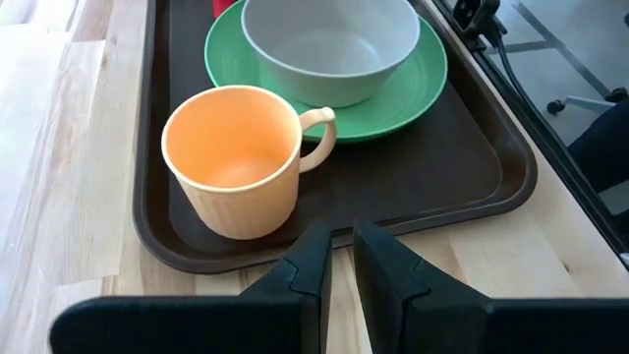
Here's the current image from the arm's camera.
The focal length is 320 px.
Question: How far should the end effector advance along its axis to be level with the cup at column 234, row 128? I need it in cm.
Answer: 14.1 centimeters

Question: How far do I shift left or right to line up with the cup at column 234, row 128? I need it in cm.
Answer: 7.3 centimeters left

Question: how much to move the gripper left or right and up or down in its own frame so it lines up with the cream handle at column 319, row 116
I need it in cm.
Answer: 0.9 centimeters left, then 2.0 centimeters up

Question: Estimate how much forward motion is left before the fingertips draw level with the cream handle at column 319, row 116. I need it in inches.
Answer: 5.1 inches

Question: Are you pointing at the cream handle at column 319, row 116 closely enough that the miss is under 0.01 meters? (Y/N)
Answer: N

